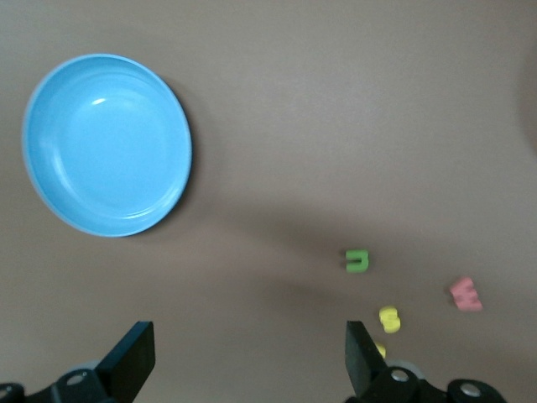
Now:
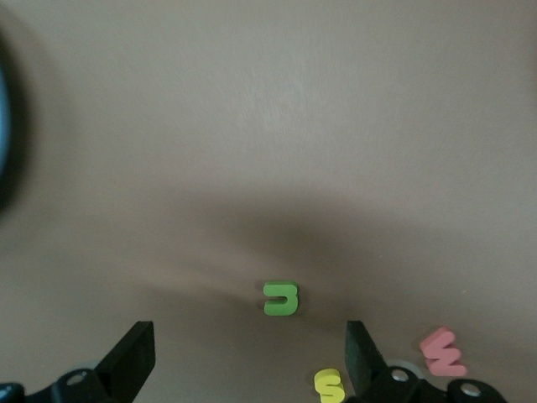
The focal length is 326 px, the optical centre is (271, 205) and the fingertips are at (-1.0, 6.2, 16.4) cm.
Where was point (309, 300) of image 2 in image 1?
[376, 260]
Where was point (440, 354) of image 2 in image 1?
[463, 295]
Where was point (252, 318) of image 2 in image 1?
[336, 276]
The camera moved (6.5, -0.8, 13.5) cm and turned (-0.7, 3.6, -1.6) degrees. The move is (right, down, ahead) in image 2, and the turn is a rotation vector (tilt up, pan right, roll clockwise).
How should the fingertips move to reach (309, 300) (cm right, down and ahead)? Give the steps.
In image 1: (376, 260)
Lens distortion: small
Corrected for the turn = (376, 260) rotated by (0.7, -3.6, 1.6) degrees = (352, 258)
Parallax in x = 352 - 309 = 43 px
Pixels from centre = 352 - 271 = 81 px
Depth = (focal length * move right - pixels from centre * move ahead) / parallax = (326 * 6.5 - 81 * 13.5) / 43 = (2119 - 1093.5) / 43 = 1025.5 / 43 = 23.8 cm
Right of the camera = (x - centre x) * depth / focal length = (309 - 271) * 23.8 / 326 = 2.8 cm
Down from the camera = (y - centre y) * depth / focal length = (300 - 205) * 23.8 / 326 = 6.9 cm
Offset = (right, down, depth) - fingertips = (2.8, 6.9, 23.8) - (-1.0, 6.2, 16.4) = (3.8, 0.7, 7.4) cm
Would closing now pinch that exact spot? no
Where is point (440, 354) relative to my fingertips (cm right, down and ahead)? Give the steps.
In image 1: (463, 295)
Lens distortion: small
Corrected for the turn = (463, 295) rotated by (0.7, -3.6, 1.6) degrees = (433, 293)
Parallax in y = 293 - 354 = -61 px
Pixels from centre = 293 - 205 = 88 px
Depth = (focal length * move down - pixels from centre * move ahead) / parallax = (326 * (-0.8) - 88 * 13.5) / (-61) = (-260.8 - 1188) / (-61) = -1448.8 / (-61) = 23.8 cm
Right of the camera: about 12.5 cm
Down from the camera: about 11.0 cm
Offset = (right, down, depth) - fingertips = (12.5, 11.0, 23.8) - (-1.0, 6.2, 16.4) = (13.5, 4.8, 7.4) cm
Would closing now pinch that exact spot? no
